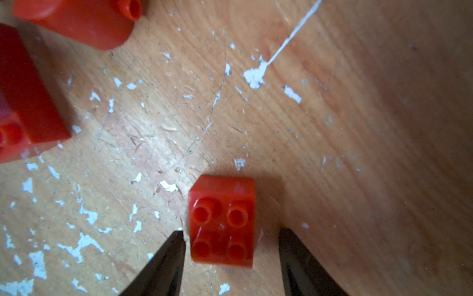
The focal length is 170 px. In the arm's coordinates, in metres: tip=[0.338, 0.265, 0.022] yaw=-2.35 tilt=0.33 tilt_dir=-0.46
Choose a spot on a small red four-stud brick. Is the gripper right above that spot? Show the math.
Small red four-stud brick: at (222, 220)
Where the gripper would land: (233, 230)
Offset right in the picture ~ -0.004 m
Offset up in the picture ~ 0.020 m
Picture right, in the arm's axes = (cos(yaw), sin(yaw)) = (cos(-2.35), sin(-2.35)) = (-0.703, -0.711)
Picture up, in the arm's axes = (-sin(yaw), cos(yaw)) = (0.711, -0.703)
Move = offset right * picture right + offset up * picture up = -0.004 * (-0.703, -0.711) + 0.020 * (0.711, -0.703) = (0.017, -0.011) m
Goal = tip + move = (0.338, 0.265) + (0.017, -0.011) = (0.355, 0.254) m
Distance to move = sqrt(0.017**2 + (-0.011)**2) = 0.02025 m
Lined up (within 0.02 m)? 0.02025 >= 0.02, so no
